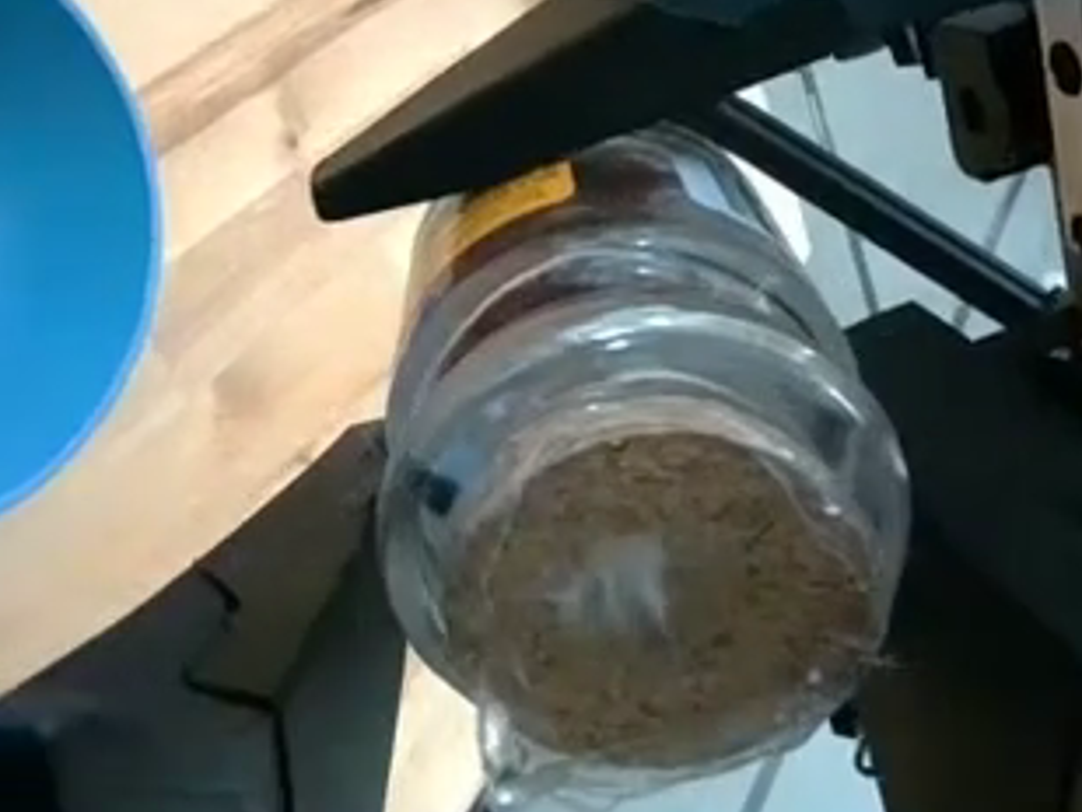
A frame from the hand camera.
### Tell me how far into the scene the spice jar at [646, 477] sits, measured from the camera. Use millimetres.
72 mm

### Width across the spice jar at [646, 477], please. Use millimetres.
35 mm

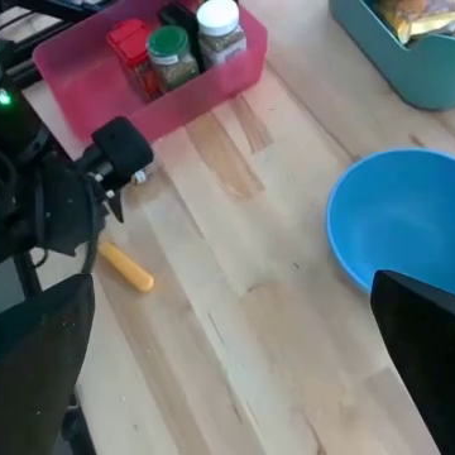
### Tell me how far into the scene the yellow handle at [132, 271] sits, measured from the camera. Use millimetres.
442 mm

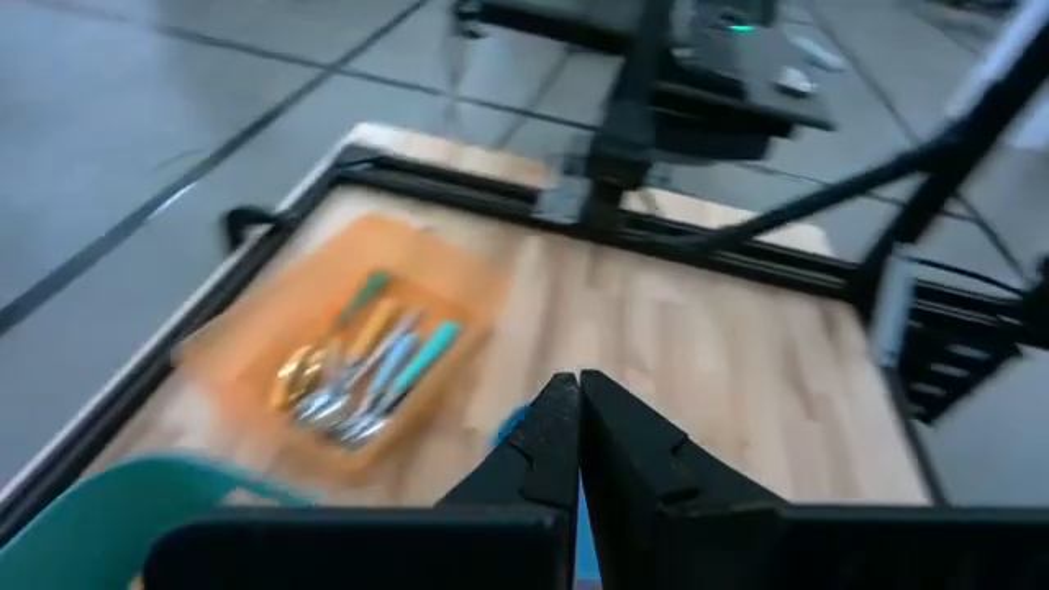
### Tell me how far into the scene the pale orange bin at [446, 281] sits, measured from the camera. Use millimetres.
623 mm

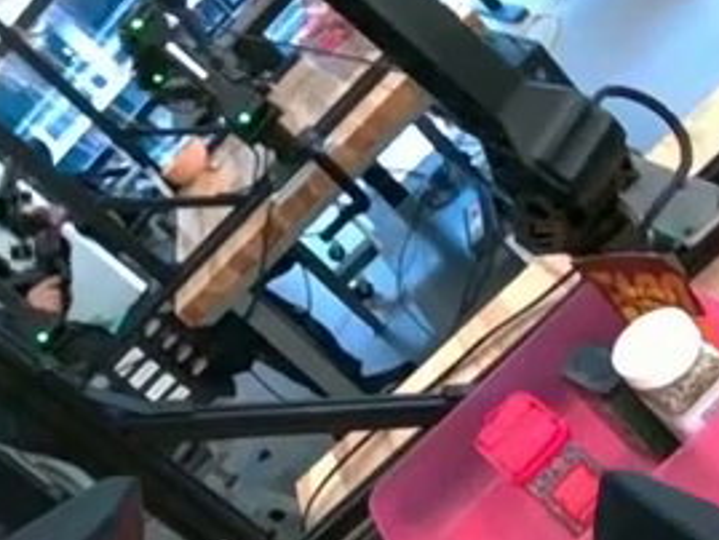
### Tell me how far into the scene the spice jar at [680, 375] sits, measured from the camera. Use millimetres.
440 mm

